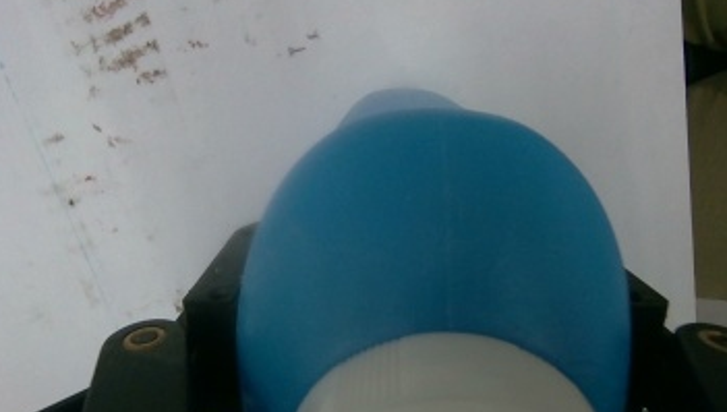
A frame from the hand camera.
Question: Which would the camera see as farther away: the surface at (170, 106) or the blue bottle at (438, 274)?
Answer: The surface at (170, 106)

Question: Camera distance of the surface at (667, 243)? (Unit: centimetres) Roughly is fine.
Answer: 21cm

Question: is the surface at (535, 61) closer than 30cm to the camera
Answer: Yes

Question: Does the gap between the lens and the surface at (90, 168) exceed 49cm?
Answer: No

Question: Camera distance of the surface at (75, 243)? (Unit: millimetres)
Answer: 227mm

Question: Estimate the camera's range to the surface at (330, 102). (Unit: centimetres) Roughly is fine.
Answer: 20cm

